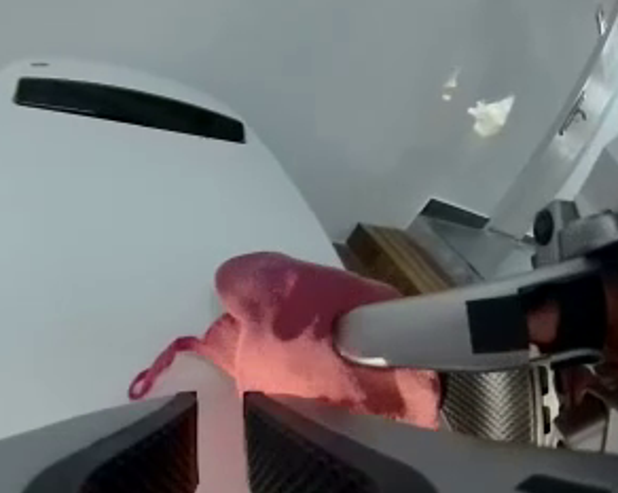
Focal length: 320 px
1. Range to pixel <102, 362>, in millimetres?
149
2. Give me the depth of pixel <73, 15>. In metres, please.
0.390
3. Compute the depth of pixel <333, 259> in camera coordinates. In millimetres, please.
371
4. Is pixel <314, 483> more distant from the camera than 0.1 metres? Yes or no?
no
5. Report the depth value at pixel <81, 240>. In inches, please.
7.3
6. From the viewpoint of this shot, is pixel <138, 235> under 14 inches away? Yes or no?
yes
